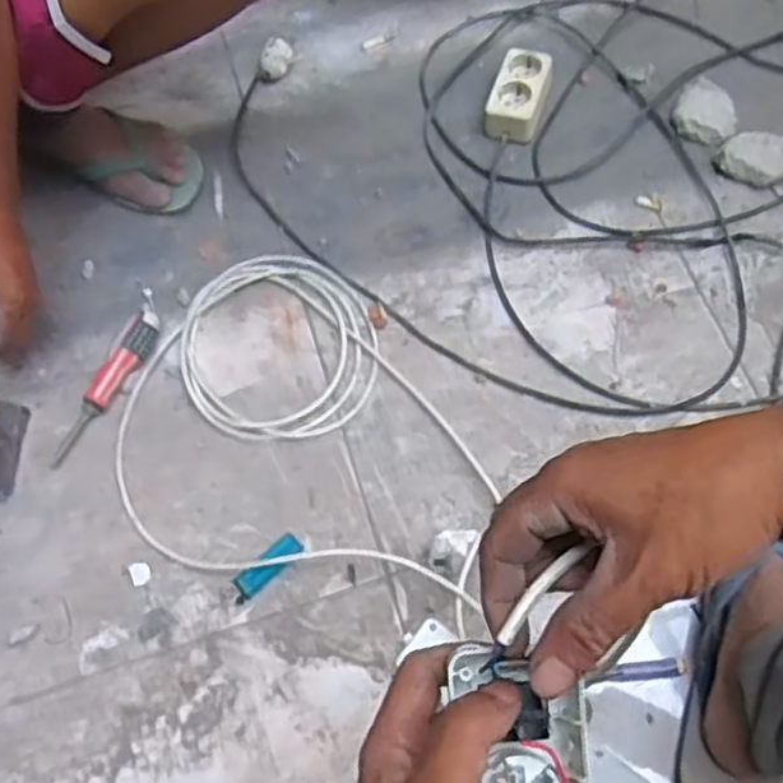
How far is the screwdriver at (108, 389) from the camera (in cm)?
86.7
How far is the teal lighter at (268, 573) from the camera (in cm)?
78.8
